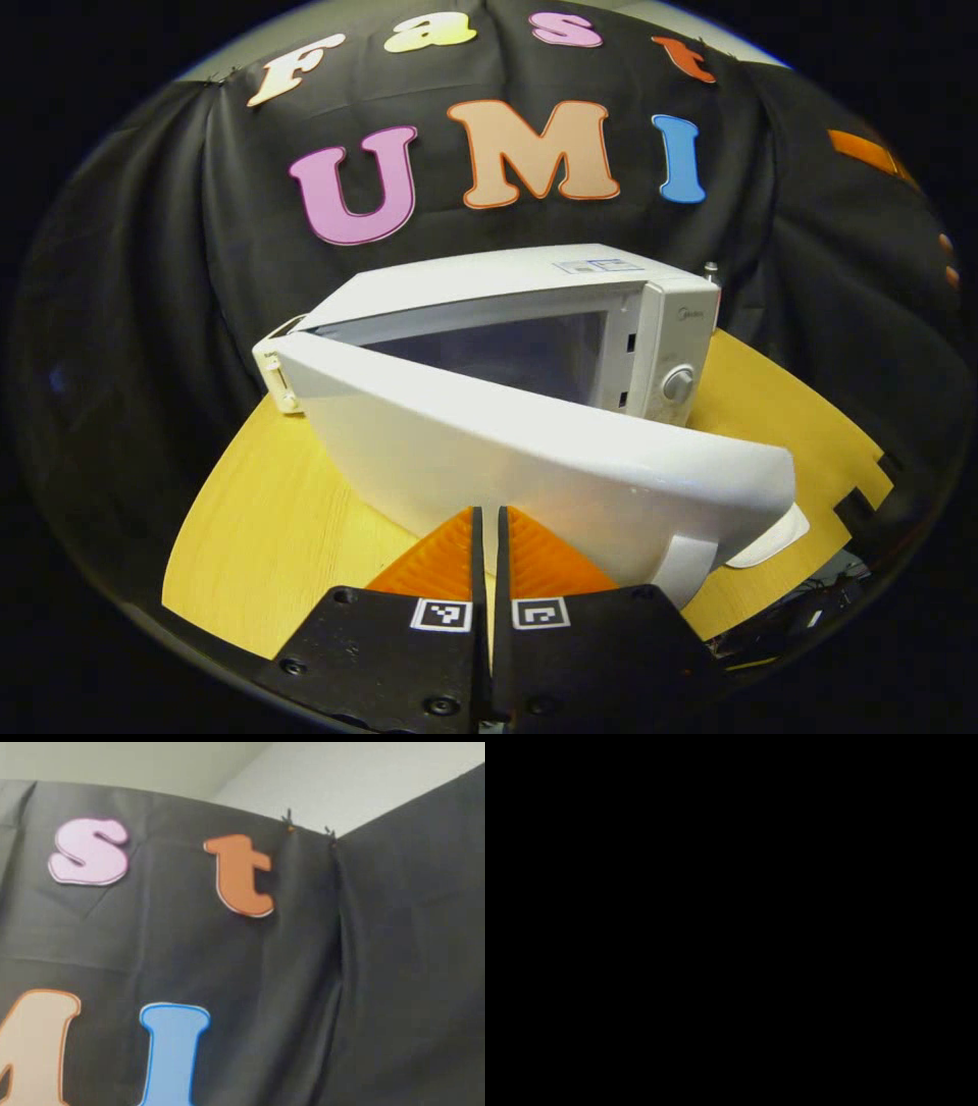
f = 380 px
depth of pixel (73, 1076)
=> 62.9 centimetres
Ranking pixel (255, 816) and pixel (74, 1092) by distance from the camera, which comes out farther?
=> pixel (255, 816)
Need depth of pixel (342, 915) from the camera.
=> 98.7 centimetres
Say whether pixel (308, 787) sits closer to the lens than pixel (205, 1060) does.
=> no
